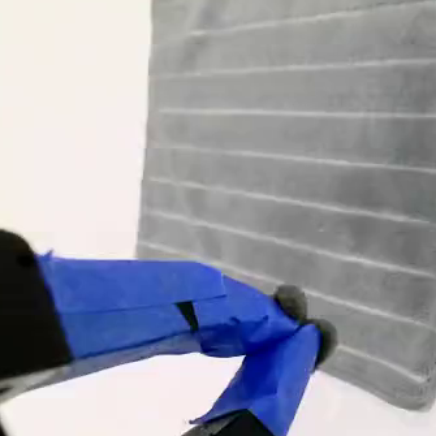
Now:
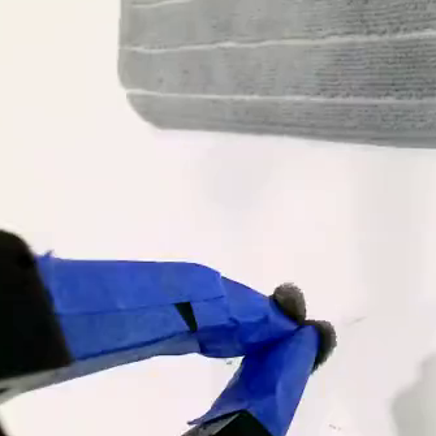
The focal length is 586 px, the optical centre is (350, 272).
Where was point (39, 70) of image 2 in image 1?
[105, 167]
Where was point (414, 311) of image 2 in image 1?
out of view
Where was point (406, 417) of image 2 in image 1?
out of view
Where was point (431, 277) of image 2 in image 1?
out of view
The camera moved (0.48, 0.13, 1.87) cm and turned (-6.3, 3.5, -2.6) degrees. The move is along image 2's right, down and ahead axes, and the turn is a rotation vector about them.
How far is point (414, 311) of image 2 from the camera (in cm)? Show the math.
Match in image 1: out of view, so can't triangulate
Depth ≈ 26.0 cm
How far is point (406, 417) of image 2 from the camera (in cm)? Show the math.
Match in image 1: out of view, so can't triangulate
Depth ≈ 27.3 cm
